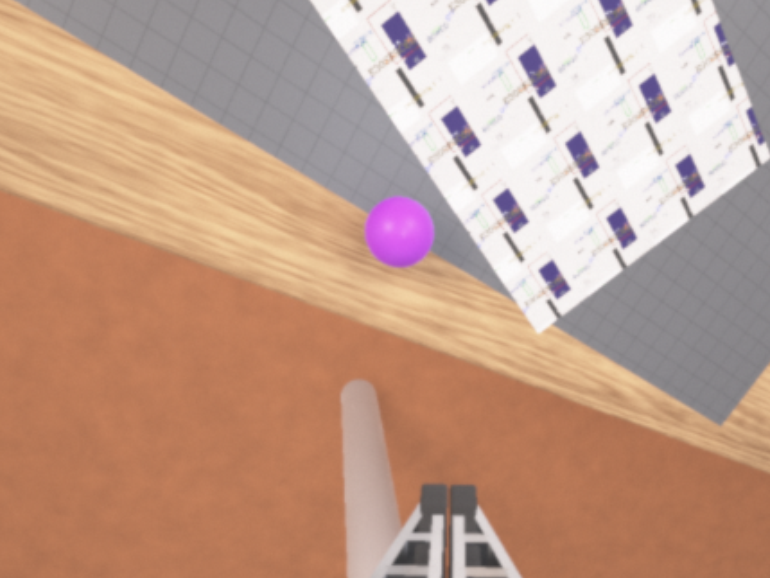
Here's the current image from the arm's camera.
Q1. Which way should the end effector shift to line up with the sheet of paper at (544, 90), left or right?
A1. right

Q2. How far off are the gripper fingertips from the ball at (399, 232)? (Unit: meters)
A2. 0.203

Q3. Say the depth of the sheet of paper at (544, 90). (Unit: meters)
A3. 0.336

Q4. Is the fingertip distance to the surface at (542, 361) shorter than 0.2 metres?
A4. no

